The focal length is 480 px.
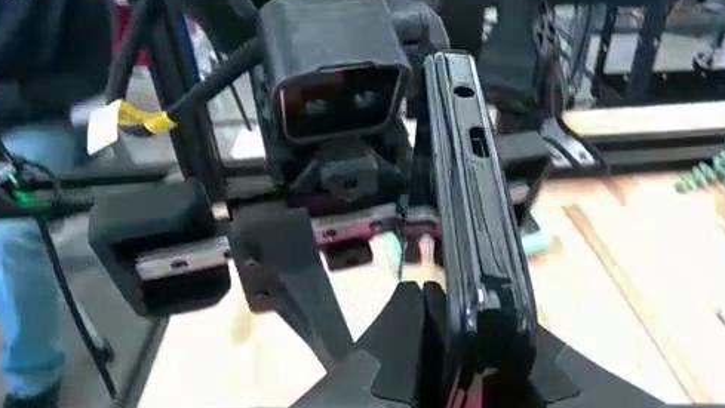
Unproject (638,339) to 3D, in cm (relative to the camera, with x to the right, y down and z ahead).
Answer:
(22.4, 10.9, 36.7)

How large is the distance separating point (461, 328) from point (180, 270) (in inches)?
5.96

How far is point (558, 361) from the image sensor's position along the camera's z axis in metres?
0.07

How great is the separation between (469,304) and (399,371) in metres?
0.01

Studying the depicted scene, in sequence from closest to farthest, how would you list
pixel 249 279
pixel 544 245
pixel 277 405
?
pixel 249 279 → pixel 277 405 → pixel 544 245

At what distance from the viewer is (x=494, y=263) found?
0.210 ft

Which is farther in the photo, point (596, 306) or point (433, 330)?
point (596, 306)

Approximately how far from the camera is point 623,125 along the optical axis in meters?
0.66

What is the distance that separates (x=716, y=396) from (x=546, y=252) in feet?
0.61

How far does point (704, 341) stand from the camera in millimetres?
359

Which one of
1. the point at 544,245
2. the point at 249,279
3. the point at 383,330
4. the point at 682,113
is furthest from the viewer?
the point at 682,113

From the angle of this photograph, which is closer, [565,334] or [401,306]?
[401,306]

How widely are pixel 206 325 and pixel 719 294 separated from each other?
451 mm

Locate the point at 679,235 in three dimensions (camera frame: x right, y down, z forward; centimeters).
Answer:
(33.1, 3.2, 47.1)

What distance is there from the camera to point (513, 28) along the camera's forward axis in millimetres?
458

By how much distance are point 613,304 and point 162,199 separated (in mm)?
373

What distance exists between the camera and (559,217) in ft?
1.67

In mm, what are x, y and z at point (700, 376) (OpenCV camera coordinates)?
(255, 129, 334)

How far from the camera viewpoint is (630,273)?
1.407 ft

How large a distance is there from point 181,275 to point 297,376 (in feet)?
0.65

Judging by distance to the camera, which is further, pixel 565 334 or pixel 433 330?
pixel 565 334

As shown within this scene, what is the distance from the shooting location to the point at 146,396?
358mm

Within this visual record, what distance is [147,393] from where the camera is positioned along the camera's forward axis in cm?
35.9
